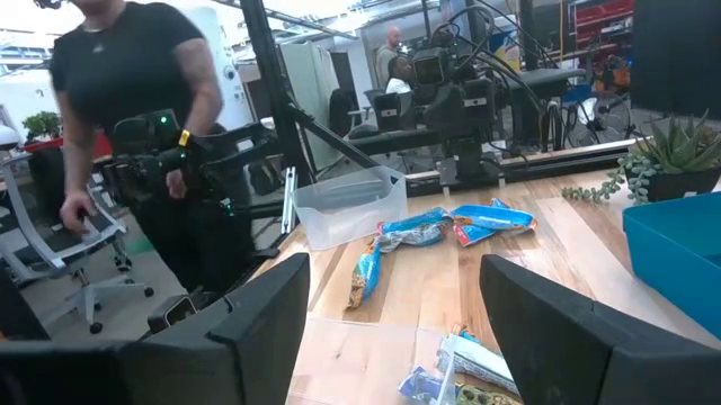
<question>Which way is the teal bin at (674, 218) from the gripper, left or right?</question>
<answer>right</answer>
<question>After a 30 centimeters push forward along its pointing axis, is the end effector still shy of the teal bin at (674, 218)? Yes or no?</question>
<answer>no</answer>
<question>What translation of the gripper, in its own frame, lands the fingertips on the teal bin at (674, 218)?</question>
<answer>30.9 centimeters right; 8.8 centimeters down; 24.8 centimeters forward</answer>
